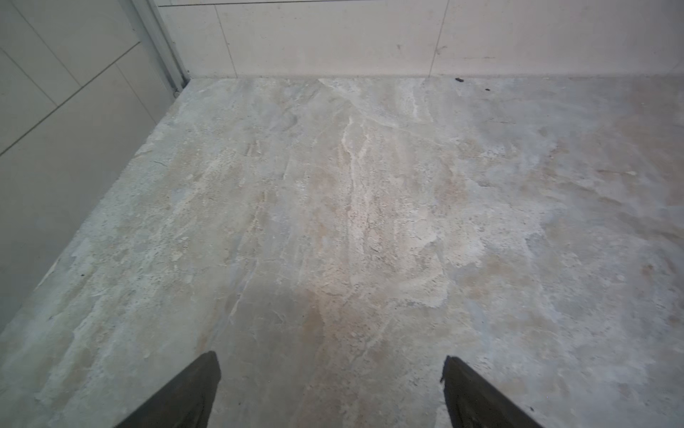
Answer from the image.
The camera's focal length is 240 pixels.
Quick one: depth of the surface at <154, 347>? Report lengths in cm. The camera is 16cm from the surface at <154, 347>.
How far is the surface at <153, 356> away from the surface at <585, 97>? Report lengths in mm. Approximately 496mm.
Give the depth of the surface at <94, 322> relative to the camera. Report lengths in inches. I'd say 7in.
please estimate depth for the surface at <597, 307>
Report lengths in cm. I'd say 16cm.
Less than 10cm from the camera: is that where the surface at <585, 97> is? no
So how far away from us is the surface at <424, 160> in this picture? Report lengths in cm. It's roughly 24cm from the lens.
